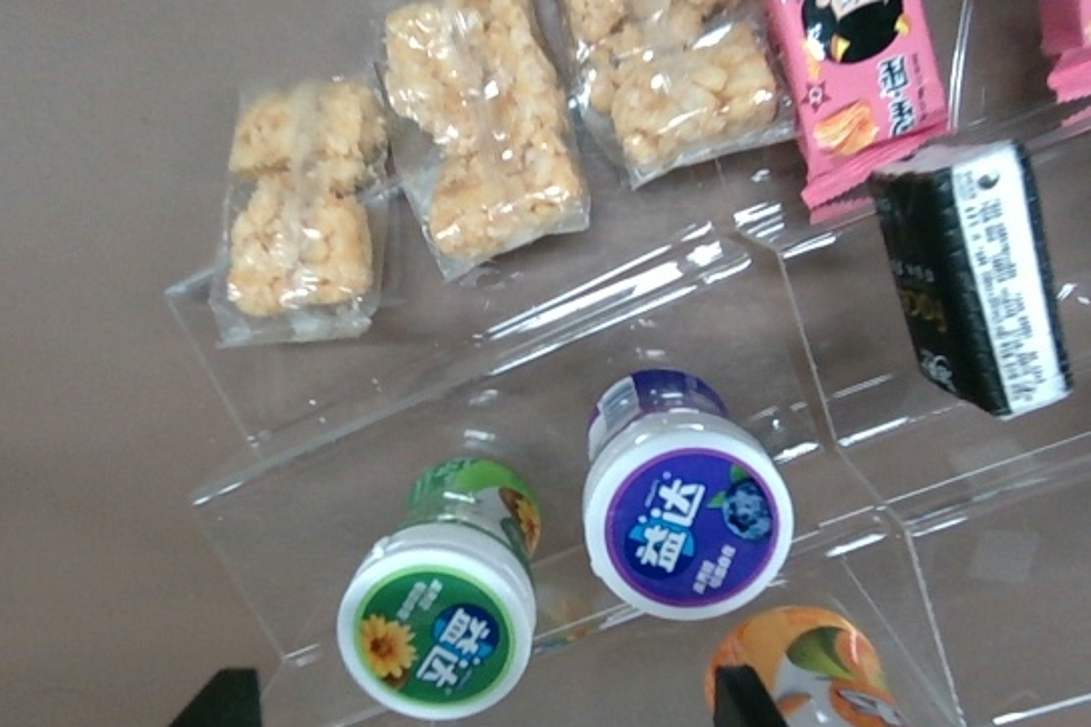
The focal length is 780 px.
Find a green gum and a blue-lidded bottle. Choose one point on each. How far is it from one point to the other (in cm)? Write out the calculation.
Green gum: at (445, 611), depth ≈ 21.3 cm
Blue-lidded bottle: at (684, 503), depth ≈ 19.9 cm
Difference across the image ≈ 7.1 cm
Depth difference = 21.3 - 19.9 = 1.4 cm
Total distance = √(difference across the image² + depth difference²) = √(7.1² + 1.4²) = 7.2 cm
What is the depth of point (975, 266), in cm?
21.0
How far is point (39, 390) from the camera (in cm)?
38.5
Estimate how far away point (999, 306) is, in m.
0.212
